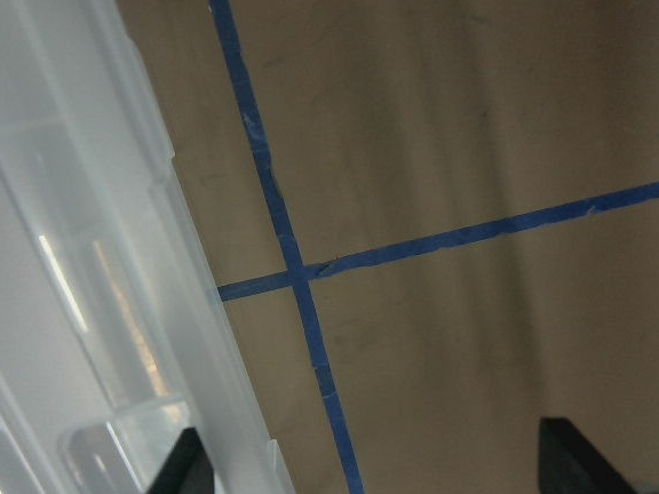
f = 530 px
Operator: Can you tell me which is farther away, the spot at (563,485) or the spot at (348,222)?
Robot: the spot at (348,222)
